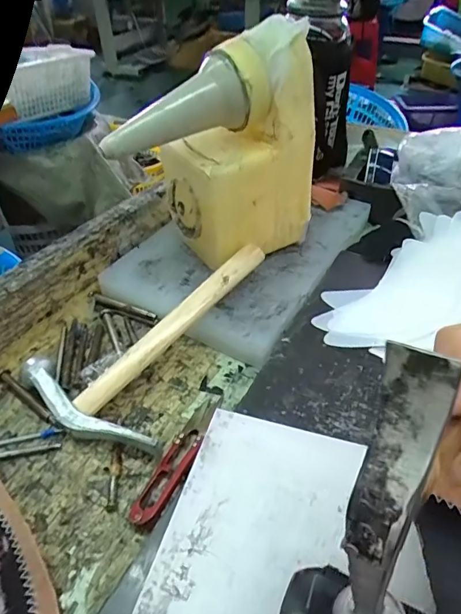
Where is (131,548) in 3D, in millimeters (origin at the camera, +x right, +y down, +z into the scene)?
(-66, 161, 300)

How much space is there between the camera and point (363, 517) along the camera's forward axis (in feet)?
0.54

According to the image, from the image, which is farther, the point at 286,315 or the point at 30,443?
the point at 286,315

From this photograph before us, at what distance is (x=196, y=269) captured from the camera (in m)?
0.48

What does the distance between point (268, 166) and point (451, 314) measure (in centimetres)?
21.5

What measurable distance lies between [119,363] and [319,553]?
8.44 inches

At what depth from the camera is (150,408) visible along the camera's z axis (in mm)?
384

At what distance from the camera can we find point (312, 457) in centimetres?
28.9

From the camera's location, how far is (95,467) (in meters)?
0.34

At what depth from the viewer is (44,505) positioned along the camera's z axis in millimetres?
322

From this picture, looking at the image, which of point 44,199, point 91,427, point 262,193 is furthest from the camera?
point 44,199

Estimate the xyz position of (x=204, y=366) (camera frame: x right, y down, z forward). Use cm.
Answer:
(-2.4, 5.5, 42.0)

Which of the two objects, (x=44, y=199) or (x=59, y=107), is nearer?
(x=44, y=199)

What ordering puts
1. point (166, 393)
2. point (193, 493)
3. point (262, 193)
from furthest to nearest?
point (262, 193), point (166, 393), point (193, 493)

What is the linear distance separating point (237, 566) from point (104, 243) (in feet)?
1.12

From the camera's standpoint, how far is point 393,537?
0.516 feet

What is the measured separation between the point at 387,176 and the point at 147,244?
1.070 ft

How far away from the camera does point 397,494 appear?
0.524 ft

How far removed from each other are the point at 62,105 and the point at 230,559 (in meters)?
1.47

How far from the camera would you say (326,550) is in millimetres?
247

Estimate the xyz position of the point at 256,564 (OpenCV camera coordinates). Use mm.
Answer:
(14, 139, 243)

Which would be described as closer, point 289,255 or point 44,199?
point 289,255

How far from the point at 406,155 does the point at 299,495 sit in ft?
1.60
